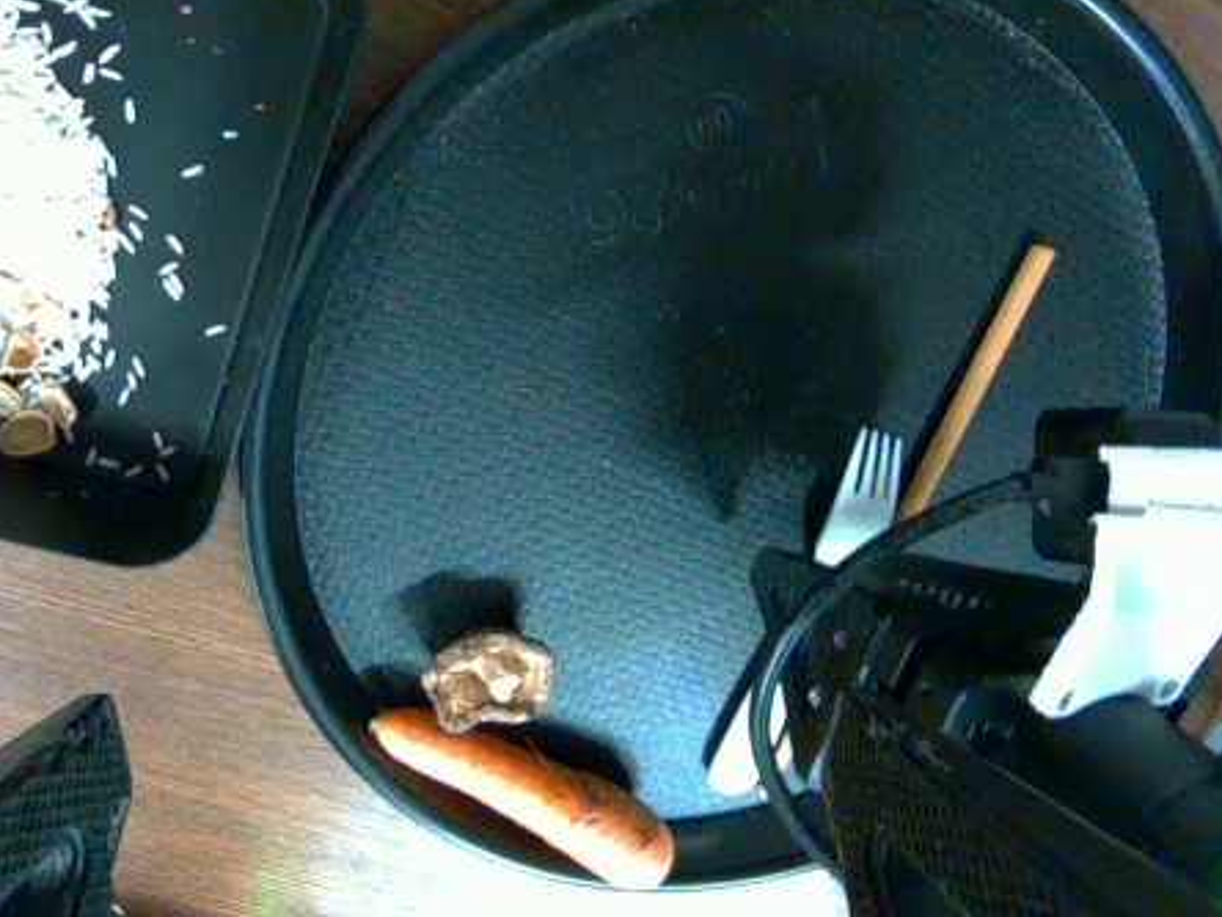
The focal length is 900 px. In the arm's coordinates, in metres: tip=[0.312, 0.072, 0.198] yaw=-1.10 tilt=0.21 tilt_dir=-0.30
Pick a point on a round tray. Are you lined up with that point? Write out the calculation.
Round tray: at (686, 210)
Where the gripper would land: (385, 338)
Error right in the image ≈ 0.099 m
Error up in the image ≈ 0.040 m
Image right, in the arm's axes = (cos(yaw), sin(yaw)) = (cos(-1.10), sin(-1.10)) = (0.454, -0.891)
Image up, in the arm's axes = (-sin(yaw), cos(yaw)) = (0.891, 0.454)
Move = error right * image right + error up * image up = 0.099 * (0.454, -0.891) + 0.040 * (0.891, 0.454) = (0.081, -0.070) m
Target = tip + move = (0.312, 0.072) + (0.081, -0.070) = (0.393, 0.002) m
Distance to move = sqrt(0.081^2 + (-0.070)^2) = 0.107 m
Lined up (within 0.02 m)? 0.107 >= 0.02, so no
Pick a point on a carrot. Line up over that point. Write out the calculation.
Carrot: at (551, 797)
Where the gripper would land: (385, 338)
Error right in the image ≈ 0.056 m
Error up in the image ≈ -0.171 m
Image right, in the arm's axes = (cos(yaw), sin(yaw)) = (cos(-1.10), sin(-1.10)) = (0.454, -0.891)
Image up, in the arm's axes = (-sin(yaw), cos(yaw)) = (0.891, 0.454)
Move = error right * image right + error up * image up = 0.056 * (0.454, -0.891) + (-0.171) * (0.891, 0.454) = (-0.127, -0.128) m
Target = tip + move = (0.312, 0.072) + (-0.127, -0.128) = (0.185, -0.056) m
Distance to move = sqrt((-0.127)^2 + (-0.128)^2) = 0.180 m
Lined up before the move (within 0.02 m)? 0.180 >= 0.02, so no
